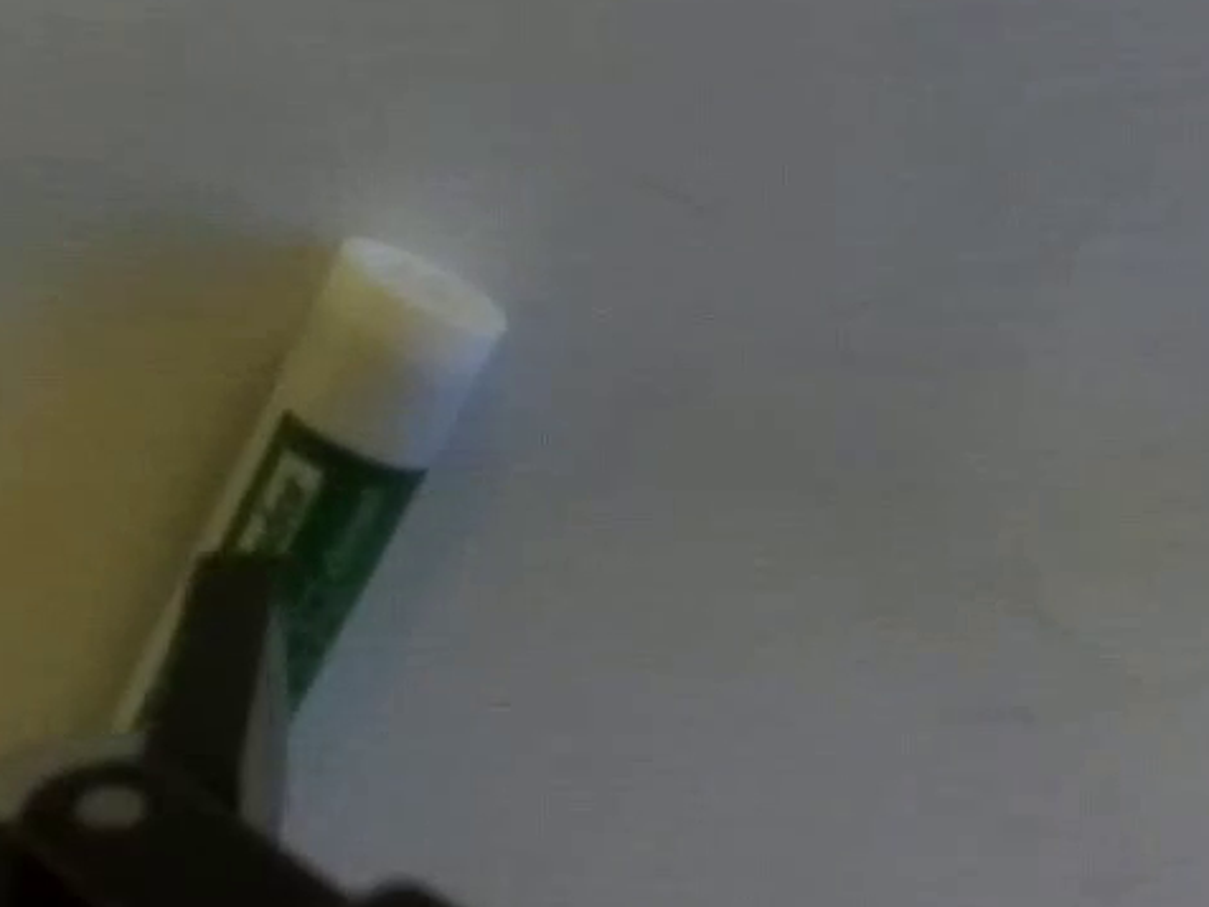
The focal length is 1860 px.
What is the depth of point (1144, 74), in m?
0.19
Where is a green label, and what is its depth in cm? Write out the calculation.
Pixel: (321, 504)
Edge pixels: (231, 521), (362, 589)
Size in pixels = √((362 − 231)² + (589 − 521)²) = 148 px
Real size ≈ 1.5 cm
Distance from the camera = focal length × real size ÷ size in pixels = 1860 × 1.5 ÷ 148 = 18.9 cm
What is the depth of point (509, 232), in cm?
19.3
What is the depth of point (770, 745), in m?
0.21
